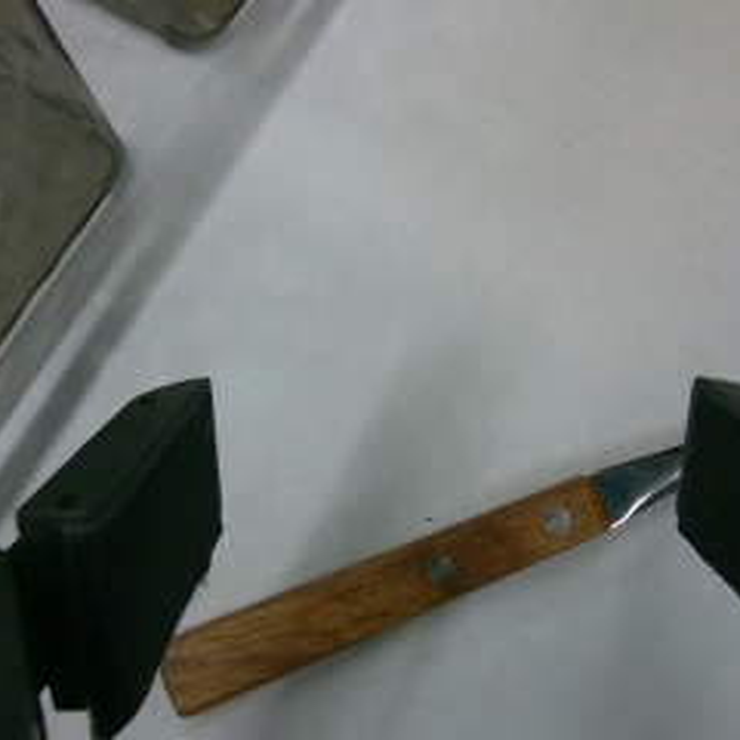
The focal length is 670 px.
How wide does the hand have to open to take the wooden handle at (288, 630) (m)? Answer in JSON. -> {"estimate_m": 0.014}
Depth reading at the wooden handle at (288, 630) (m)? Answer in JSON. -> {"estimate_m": 0.137}
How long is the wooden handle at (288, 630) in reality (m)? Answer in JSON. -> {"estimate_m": 0.097}
